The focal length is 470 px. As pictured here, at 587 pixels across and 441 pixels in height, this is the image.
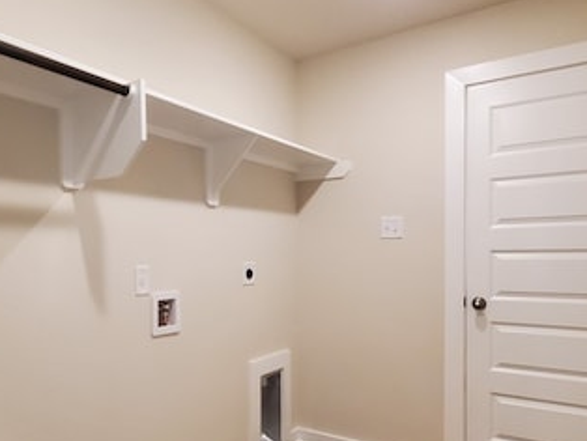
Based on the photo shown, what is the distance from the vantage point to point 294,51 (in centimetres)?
295

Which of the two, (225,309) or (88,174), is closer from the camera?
(88,174)

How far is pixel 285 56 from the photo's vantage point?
2.97 m

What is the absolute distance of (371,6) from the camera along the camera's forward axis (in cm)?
249

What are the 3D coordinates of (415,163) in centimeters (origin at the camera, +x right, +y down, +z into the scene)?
(62, -29, 270)

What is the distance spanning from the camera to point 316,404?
113 inches

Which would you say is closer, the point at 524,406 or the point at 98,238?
the point at 98,238

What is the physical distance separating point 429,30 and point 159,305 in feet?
6.64

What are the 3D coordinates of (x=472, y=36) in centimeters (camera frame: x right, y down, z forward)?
(86, -91, 264)

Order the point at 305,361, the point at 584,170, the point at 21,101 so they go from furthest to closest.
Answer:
the point at 305,361 → the point at 584,170 → the point at 21,101

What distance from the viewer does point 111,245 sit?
1.69 meters

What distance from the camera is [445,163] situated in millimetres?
2618

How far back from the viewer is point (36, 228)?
4.65ft

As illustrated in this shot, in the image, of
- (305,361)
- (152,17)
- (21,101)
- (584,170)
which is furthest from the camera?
(305,361)

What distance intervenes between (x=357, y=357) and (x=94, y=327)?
1.67 m

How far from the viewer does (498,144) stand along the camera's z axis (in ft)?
8.34

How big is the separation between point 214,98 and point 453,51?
4.18 ft

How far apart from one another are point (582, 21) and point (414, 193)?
101 cm

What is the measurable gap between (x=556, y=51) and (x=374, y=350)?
5.58 ft

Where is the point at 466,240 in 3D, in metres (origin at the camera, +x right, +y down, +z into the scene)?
(0.84, 0.12, 2.56)

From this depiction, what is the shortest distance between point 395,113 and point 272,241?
983mm

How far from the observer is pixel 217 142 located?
2203 mm

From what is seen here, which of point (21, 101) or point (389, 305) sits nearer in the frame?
point (21, 101)
